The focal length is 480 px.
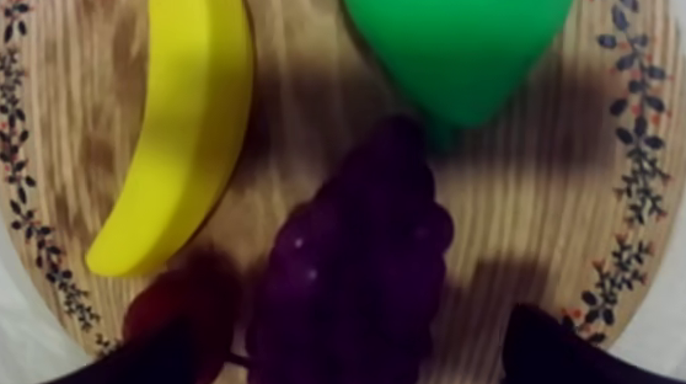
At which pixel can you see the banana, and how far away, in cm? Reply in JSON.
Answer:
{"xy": [181, 120], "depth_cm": 15.7}

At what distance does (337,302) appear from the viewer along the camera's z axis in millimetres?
164

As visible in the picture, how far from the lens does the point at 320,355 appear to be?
0.171 meters

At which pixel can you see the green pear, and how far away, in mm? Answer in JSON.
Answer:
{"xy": [457, 35], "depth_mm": 120}

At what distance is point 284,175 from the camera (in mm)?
194

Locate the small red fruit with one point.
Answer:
(193,305)

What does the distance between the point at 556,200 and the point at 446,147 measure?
0.049 metres

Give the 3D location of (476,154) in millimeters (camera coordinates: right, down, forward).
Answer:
(51, -14, 177)

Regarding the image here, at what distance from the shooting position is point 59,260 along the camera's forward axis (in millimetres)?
225

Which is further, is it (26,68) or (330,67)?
(26,68)

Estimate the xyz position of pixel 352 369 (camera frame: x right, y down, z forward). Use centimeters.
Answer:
(0.4, 6.7, 17.2)

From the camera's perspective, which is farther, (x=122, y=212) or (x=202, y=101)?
(x=122, y=212)

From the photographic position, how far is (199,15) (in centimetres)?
14.9

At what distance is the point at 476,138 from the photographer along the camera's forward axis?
0.175 meters

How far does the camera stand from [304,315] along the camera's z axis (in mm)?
167

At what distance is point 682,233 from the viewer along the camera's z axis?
0.169m

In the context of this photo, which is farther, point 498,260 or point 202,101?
point 498,260

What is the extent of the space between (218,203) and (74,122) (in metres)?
0.086

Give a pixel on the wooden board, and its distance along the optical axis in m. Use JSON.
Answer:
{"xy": [542, 206], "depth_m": 0.177}

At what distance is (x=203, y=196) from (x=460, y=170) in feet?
0.325
